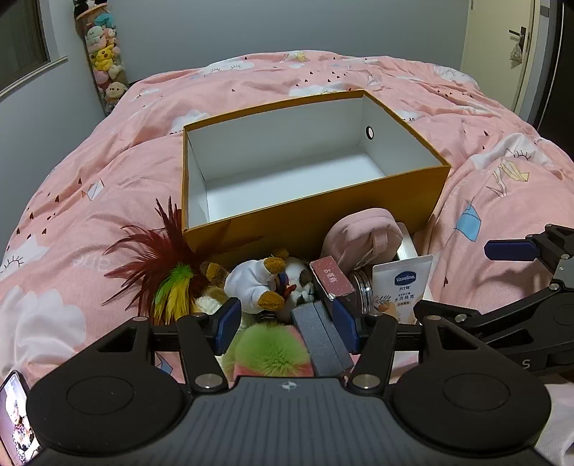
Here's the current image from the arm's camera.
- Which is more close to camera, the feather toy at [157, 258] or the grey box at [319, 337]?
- The grey box is the nearer one.
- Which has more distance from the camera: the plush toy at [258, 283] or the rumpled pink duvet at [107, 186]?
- The rumpled pink duvet is deeper.
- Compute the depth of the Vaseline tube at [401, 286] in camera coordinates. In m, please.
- I'd estimate 0.221 m.
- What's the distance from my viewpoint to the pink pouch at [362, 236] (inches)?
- It's 9.7 in away.
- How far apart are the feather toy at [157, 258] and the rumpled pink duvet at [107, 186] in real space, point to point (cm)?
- My estimate is 24.1 cm.
